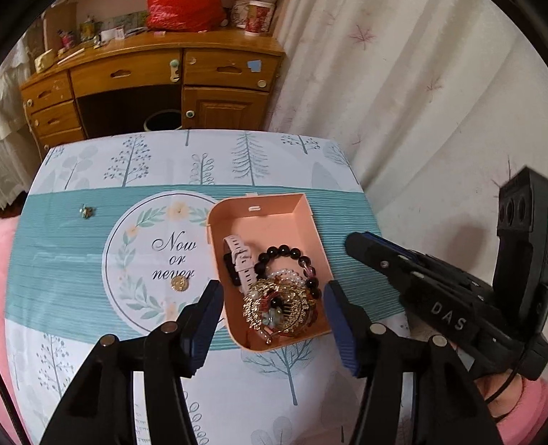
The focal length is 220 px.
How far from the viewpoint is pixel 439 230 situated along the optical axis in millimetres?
242

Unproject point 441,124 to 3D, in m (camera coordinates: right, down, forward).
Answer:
(0.263, -0.155, 0.247)

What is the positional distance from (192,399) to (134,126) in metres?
1.334

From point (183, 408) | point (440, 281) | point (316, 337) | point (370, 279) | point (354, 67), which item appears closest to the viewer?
point (183, 408)

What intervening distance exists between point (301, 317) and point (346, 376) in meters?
0.114

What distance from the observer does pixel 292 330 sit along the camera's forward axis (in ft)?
0.745

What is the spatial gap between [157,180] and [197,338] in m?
0.296

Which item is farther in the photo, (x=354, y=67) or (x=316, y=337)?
(x=354, y=67)

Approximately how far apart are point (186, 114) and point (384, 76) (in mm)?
741

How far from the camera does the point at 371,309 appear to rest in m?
0.286

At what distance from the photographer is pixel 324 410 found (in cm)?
19.8

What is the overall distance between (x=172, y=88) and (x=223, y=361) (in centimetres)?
88.2

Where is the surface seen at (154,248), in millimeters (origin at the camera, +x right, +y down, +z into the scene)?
(-154, 32, 253)

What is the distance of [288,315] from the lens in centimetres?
23.2

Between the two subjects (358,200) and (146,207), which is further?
(358,200)

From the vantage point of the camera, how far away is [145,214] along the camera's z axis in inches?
10.68

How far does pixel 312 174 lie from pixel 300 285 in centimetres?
22.0

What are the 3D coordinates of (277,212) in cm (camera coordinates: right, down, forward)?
(0.5, -1.4, 31.7)

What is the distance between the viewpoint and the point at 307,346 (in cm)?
24.0

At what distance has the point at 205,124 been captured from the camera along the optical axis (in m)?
0.831

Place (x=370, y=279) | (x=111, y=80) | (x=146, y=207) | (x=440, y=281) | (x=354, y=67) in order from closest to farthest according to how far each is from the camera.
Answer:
(x=440, y=281), (x=146, y=207), (x=370, y=279), (x=354, y=67), (x=111, y=80)

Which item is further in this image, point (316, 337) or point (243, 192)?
point (243, 192)

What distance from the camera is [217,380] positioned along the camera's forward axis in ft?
0.640
